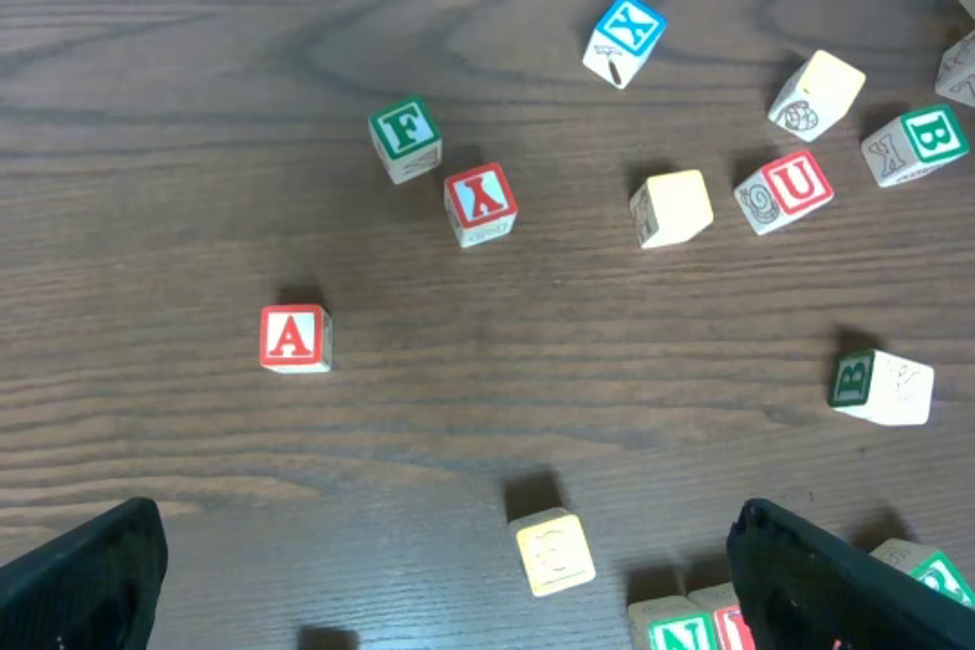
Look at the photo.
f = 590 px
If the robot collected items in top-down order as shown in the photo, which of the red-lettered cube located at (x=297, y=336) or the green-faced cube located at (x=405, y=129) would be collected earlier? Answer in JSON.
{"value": "the green-faced cube"}
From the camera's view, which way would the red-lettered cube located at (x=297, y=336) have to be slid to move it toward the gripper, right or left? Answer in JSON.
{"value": "right"}
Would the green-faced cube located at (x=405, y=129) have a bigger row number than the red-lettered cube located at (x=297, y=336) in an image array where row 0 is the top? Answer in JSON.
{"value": "no"}
